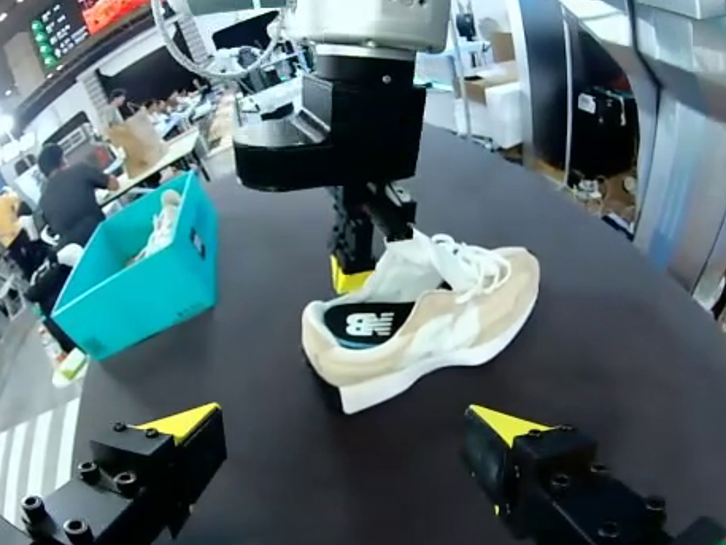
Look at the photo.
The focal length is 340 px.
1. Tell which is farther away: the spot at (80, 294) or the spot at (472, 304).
the spot at (80, 294)
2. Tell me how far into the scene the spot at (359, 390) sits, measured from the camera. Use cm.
approx. 31.9 centimetres
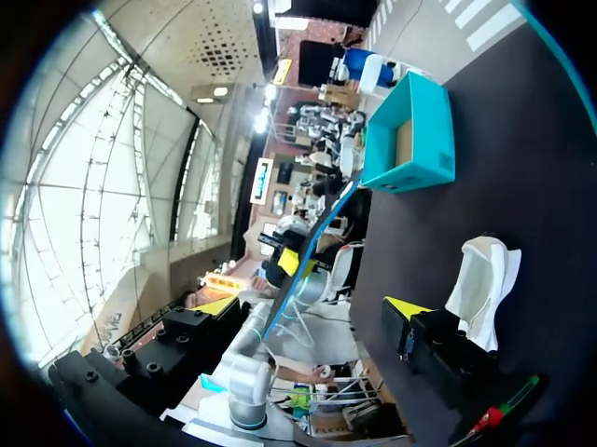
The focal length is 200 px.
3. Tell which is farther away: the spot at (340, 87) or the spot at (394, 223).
the spot at (340, 87)
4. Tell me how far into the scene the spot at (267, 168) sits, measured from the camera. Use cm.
approx. 663.4 centimetres
